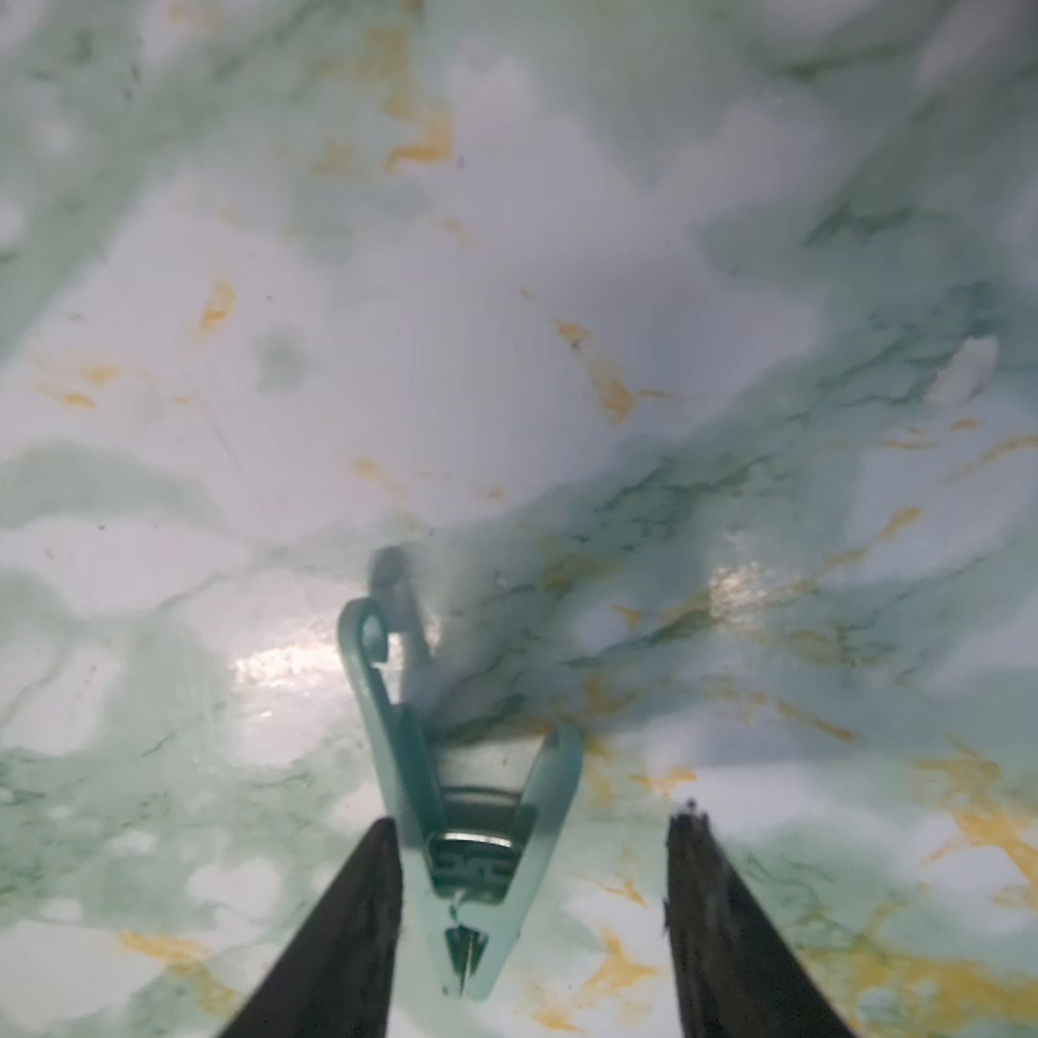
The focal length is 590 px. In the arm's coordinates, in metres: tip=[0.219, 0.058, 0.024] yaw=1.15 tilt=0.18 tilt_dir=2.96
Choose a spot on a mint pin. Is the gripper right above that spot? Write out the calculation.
Mint pin: pixel (462, 877)
Spot straight below the gripper: (524, 779)
Error right in the image ~ -0.012 m
Error up in the image ~ -0.017 m
Image right, in the arm's axes = (cos(yaw), sin(yaw)) = (cos(1.15), sin(1.15)) = (0.408, 0.913)
Image up, in the arm's axes = (-sin(yaw), cos(yaw)) = (-0.913, 0.408)
Move = error right * image right + error up * image up = -0.012 * (0.408, 0.913) + (-0.017) * (-0.913, 0.408) = (0.011, -0.018) m
Goal = tip + move = (0.219, 0.058) + (0.011, -0.018) = (0.230, 0.040) m
Distance to move = sqrt(0.011**2 + (-0.018)**2) = 0.021 m
Lined up (within 0.02 m)? 0.021 >= 0.02, so no
